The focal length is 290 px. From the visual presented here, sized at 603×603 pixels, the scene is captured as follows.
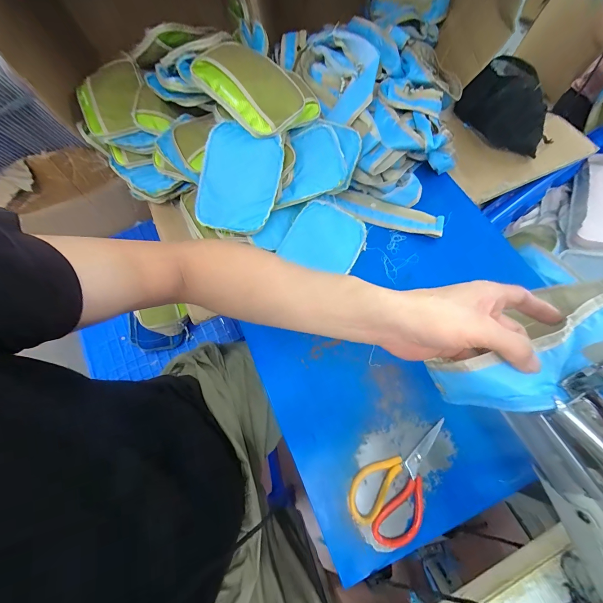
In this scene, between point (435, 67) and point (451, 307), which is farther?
point (435, 67)

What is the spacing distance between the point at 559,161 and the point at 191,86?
0.832m

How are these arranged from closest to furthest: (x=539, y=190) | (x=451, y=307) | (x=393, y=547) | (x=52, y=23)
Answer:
(x=451, y=307) → (x=393, y=547) → (x=52, y=23) → (x=539, y=190)

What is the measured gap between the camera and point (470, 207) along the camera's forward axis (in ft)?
2.188

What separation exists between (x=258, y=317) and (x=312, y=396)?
0.892 feet

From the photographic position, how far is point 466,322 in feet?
0.724

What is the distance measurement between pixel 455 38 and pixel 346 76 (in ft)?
1.395

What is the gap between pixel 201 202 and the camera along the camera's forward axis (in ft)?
1.838

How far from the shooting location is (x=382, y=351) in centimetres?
52.7

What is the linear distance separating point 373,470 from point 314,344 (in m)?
0.222

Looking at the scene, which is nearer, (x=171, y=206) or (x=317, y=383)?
(x=317, y=383)

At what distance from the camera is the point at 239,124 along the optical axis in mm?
540

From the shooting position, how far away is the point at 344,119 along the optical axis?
0.609 metres

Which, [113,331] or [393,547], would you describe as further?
[113,331]

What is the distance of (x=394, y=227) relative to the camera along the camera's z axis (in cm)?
61.3

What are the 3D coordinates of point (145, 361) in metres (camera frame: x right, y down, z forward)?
(-0.464, 0.177, 0.875)

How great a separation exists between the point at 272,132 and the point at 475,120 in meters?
0.553

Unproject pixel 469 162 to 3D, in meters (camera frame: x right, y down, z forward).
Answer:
(0.429, -0.353, 0.750)

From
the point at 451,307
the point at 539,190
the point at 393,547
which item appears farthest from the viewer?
the point at 539,190

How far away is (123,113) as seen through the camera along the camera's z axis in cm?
71.1

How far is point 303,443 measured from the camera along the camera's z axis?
0.505 metres

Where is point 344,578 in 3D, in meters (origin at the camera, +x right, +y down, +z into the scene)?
(0.059, 0.383, 0.407)

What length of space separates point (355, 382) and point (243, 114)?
1.691ft
